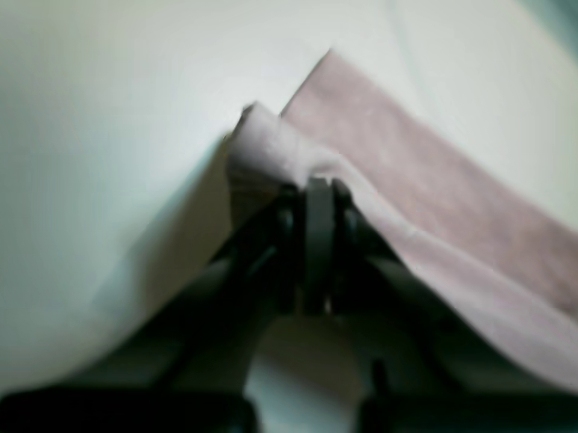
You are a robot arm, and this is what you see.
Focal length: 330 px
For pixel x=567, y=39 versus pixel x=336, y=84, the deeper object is pixel x=567, y=39.
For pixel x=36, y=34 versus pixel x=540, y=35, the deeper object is pixel x=540, y=35.
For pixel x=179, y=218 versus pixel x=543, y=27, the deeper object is pixel x=543, y=27.
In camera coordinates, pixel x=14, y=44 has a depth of 0.196 meters.
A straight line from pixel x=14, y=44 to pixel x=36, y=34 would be 0.013 meters long.
